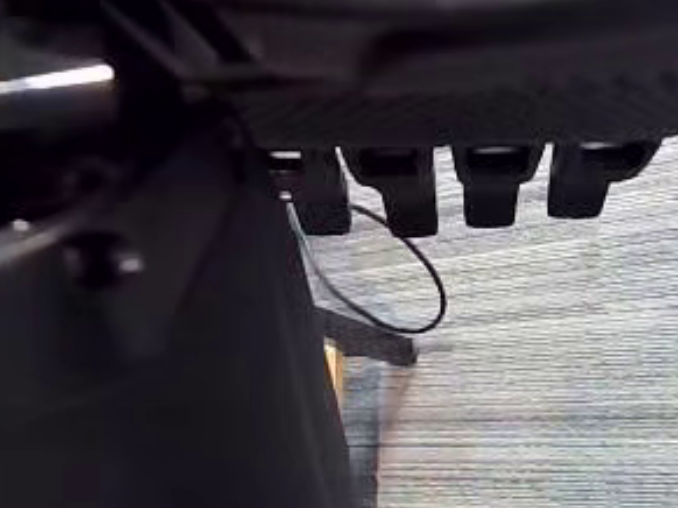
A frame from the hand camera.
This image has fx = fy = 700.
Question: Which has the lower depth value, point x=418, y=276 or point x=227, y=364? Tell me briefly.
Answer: It looks like point x=227, y=364 is nearer.

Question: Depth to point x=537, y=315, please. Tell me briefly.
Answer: Roughly 62.8 cm from the viewpoint.

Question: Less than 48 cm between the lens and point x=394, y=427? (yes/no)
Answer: No.

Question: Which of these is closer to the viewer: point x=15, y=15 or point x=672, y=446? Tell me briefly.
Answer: Point x=15, y=15, I think.

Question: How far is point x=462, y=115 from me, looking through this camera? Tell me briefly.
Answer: Approximately 6.4 cm.

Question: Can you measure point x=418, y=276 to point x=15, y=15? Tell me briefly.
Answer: Approximately 66.5 cm.

